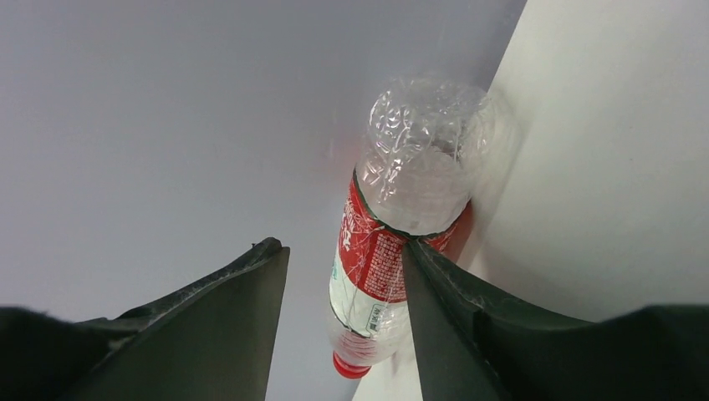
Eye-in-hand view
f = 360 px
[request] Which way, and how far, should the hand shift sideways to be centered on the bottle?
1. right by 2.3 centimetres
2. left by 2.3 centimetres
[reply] 1
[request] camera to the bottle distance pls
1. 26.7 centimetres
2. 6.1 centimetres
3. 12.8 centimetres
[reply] 3
